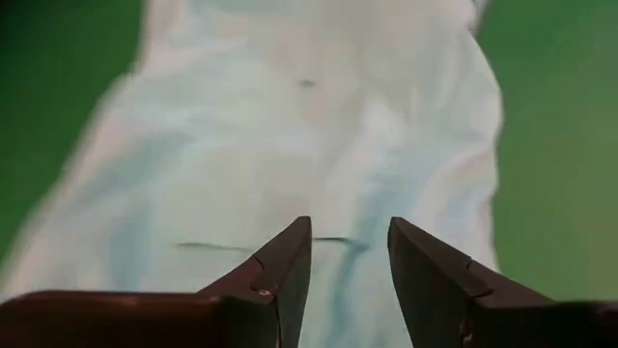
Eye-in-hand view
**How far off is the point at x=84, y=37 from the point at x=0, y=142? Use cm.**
I get 11.9 cm.

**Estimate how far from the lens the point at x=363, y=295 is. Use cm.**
20.3 cm from the camera.

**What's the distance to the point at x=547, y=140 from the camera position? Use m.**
Somewhere near 0.236 m.

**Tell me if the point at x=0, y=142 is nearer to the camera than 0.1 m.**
No

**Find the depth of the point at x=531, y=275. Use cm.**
It's 20.3 cm away.

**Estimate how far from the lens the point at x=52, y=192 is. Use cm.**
It's about 23.9 cm away.

